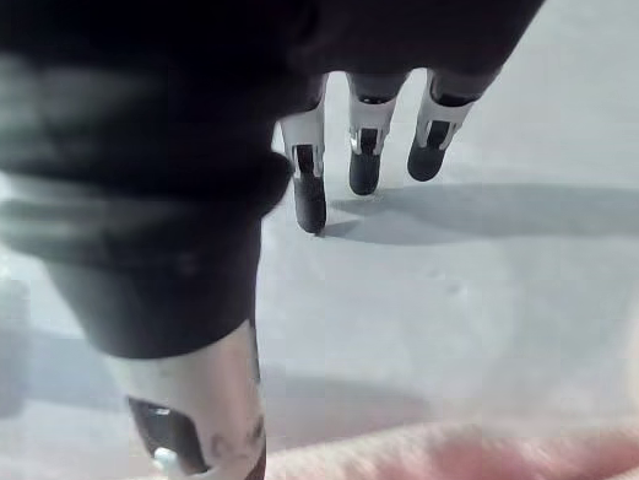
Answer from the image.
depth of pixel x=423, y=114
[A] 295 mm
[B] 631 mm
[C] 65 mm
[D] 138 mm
[D]
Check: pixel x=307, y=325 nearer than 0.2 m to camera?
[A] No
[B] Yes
[B]
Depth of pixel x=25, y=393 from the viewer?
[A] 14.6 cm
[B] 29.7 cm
[A]
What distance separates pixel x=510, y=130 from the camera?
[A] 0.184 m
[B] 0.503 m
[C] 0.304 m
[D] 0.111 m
[A]
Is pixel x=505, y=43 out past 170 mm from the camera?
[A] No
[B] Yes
[A]
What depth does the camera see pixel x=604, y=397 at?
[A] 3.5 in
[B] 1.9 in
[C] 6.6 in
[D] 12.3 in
[C]
